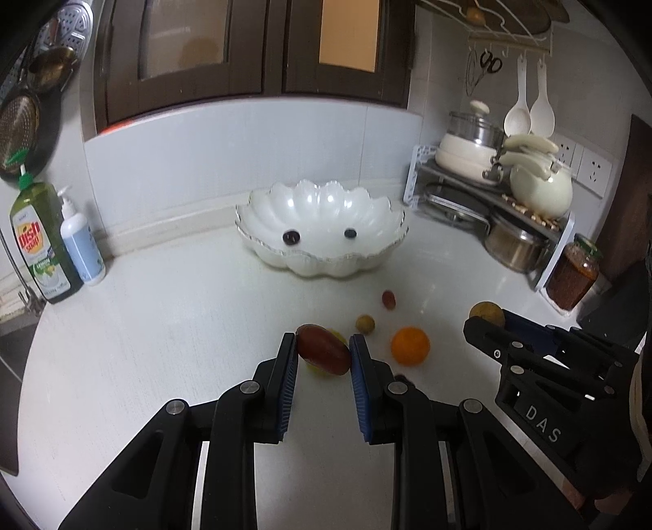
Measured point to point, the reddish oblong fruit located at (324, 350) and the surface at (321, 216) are 42.7 cm apart.
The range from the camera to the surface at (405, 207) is 62.1 cm.
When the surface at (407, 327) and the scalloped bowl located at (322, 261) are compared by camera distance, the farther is the scalloped bowl located at (322, 261).
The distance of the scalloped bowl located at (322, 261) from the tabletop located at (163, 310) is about 23.6 cm.
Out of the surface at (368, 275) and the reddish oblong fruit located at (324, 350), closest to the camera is the reddish oblong fruit located at (324, 350).
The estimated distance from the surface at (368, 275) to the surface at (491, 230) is 32.7 cm.
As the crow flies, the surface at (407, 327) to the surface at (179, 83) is 58.2 cm.
